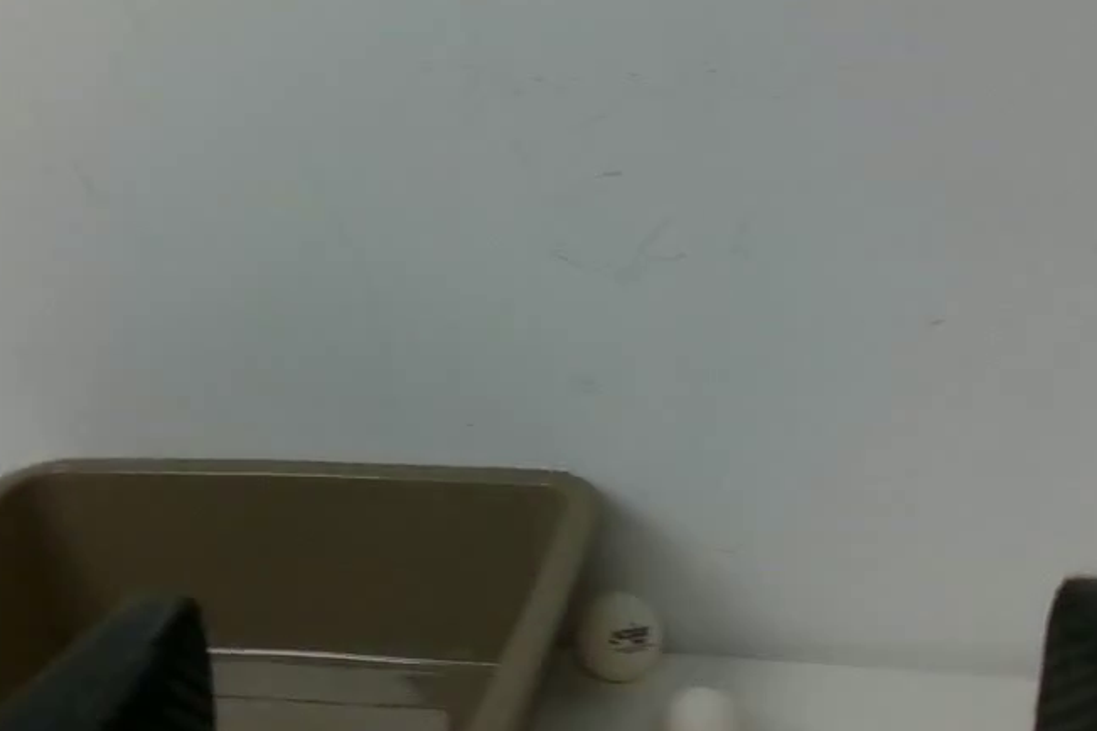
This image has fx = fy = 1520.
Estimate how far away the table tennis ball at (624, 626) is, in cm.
69.7
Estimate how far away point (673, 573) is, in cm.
72.9
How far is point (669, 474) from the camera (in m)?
0.709
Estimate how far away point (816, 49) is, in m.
0.616
